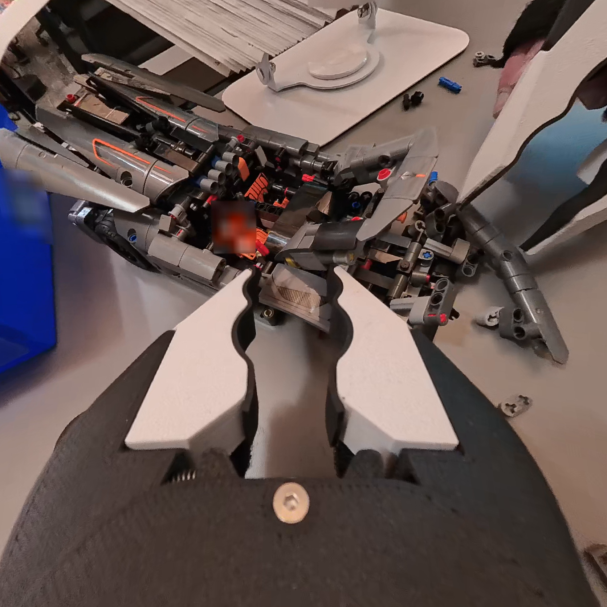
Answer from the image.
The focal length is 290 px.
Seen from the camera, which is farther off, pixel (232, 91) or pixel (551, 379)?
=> pixel (232, 91)
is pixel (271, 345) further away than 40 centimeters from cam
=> no
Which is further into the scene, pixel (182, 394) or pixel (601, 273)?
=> pixel (601, 273)
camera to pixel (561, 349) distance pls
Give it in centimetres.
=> about 14.9 centimeters
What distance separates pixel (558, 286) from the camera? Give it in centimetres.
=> about 17.4 centimeters
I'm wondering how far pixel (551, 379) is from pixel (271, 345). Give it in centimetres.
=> about 15.0 centimeters
